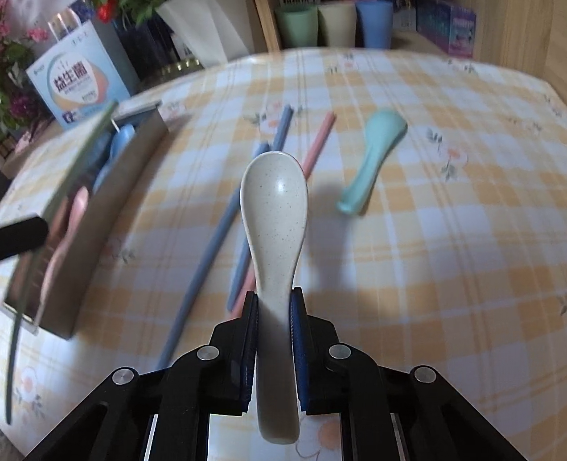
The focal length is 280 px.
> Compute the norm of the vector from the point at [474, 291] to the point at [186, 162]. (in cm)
approximately 26.8cm
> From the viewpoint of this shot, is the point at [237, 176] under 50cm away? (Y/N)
Y
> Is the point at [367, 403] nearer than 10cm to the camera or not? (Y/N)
Y
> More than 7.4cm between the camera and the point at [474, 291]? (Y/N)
Y
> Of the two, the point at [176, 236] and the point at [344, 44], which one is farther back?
the point at [344, 44]
